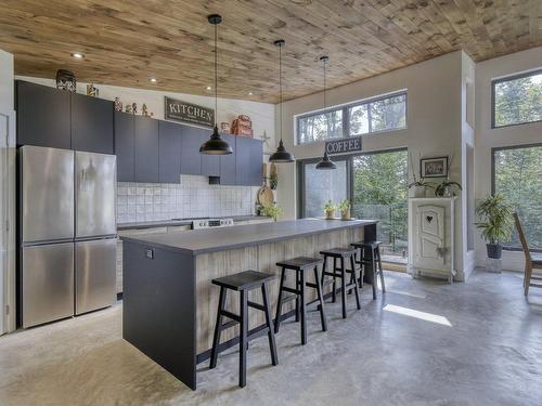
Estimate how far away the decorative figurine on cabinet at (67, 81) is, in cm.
382.4
